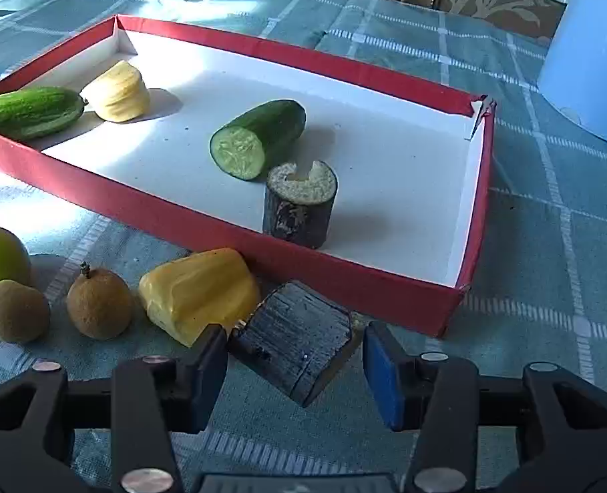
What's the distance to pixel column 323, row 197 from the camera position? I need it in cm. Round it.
about 23cm
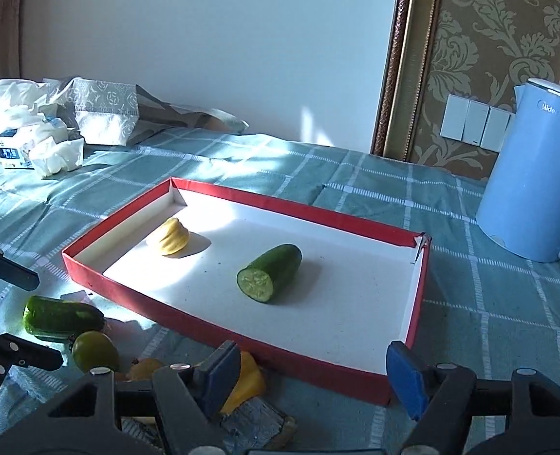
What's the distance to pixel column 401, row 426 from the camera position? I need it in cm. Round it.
about 21cm
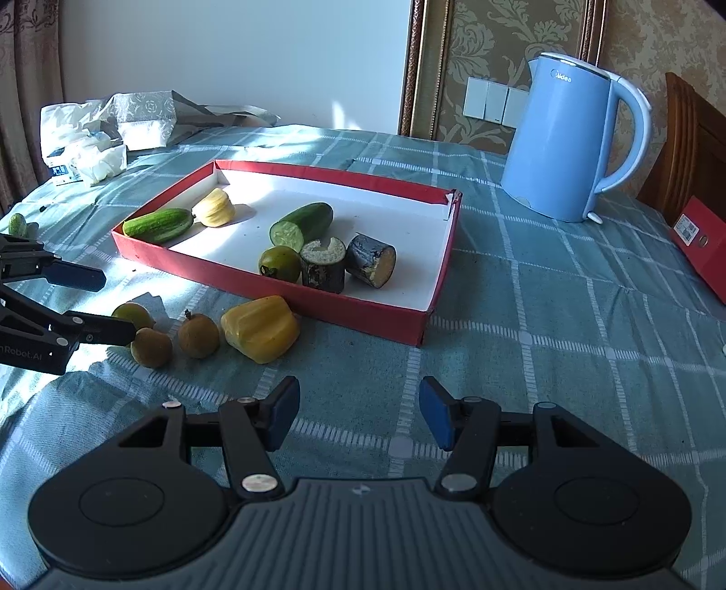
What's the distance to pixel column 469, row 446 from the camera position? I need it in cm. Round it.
about 7cm
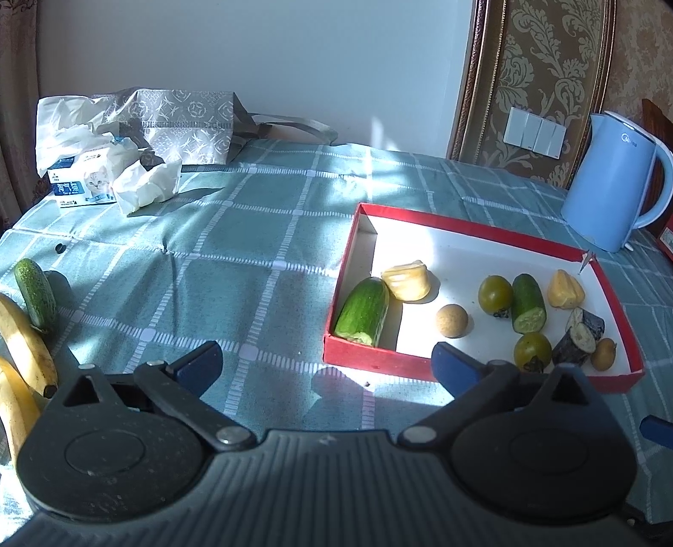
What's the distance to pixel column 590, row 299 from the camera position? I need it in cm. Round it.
about 30cm
